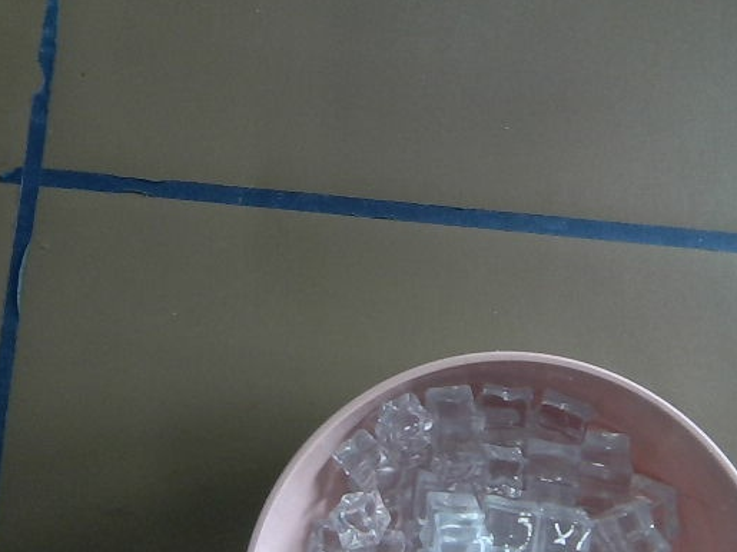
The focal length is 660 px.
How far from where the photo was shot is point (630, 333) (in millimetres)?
334

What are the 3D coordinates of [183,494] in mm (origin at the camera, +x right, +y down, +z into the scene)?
(-96, 114, 349)

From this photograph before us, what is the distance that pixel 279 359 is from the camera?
0.350 metres

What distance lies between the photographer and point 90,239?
0.363m

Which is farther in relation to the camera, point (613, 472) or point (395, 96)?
point (395, 96)

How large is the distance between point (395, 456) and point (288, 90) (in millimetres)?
199

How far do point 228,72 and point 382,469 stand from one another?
224 millimetres

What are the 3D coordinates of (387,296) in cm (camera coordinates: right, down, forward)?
(1.0, 1.1, 34.7)

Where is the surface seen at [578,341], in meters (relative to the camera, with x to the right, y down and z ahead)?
(0.108, 0.034, 0.336)

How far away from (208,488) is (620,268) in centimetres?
24.3

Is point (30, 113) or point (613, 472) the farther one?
point (30, 113)

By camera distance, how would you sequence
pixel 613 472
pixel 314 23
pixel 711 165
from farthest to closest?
pixel 314 23
pixel 711 165
pixel 613 472

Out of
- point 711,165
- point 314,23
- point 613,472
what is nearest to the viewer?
point 613,472

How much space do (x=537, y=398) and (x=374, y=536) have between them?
9.5 cm

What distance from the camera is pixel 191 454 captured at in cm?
35.0

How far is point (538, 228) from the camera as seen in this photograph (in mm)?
342

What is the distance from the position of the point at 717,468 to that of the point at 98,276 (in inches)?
12.13

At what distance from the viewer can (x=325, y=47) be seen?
35.9 cm

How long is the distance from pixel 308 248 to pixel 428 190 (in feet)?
0.231

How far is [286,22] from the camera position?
0.362 m

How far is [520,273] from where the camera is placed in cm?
34.1

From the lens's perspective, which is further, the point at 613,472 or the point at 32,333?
the point at 32,333

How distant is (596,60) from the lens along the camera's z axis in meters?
0.346
